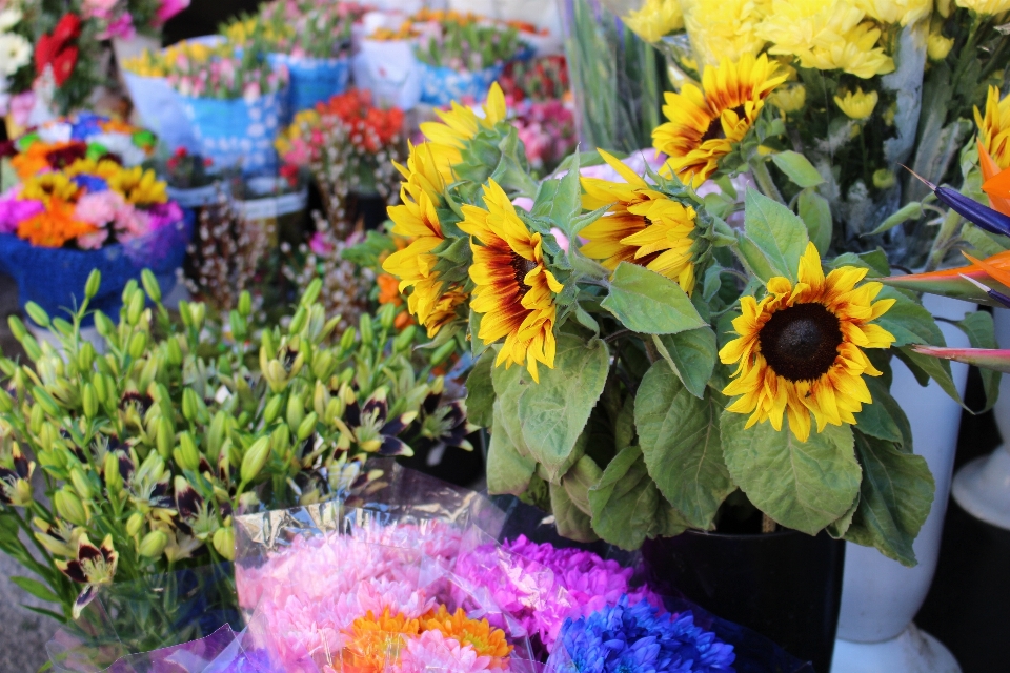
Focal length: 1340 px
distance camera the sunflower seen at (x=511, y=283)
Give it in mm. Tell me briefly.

900 millimetres from the camera.

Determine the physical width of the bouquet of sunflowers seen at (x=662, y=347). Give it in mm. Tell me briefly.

443 millimetres wide.

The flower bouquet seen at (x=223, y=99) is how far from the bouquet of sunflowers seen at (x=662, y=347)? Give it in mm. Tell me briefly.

Roughly 1917 millimetres in a straight line.

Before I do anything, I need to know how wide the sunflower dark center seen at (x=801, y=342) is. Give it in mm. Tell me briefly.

It's about 55 millimetres across.

